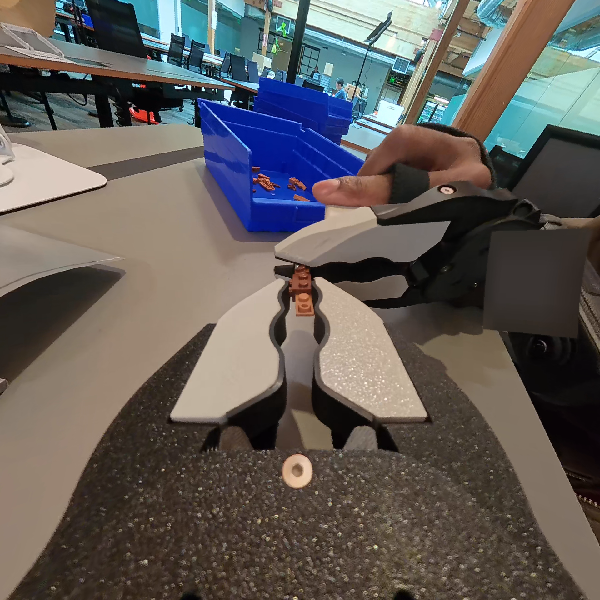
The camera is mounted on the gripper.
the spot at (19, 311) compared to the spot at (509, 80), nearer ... The spot at (19, 311).
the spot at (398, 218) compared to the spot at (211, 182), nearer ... The spot at (398, 218).
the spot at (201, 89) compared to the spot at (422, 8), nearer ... The spot at (201, 89).
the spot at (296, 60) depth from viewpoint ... 1.25m.
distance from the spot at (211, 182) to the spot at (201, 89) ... 2.86m.
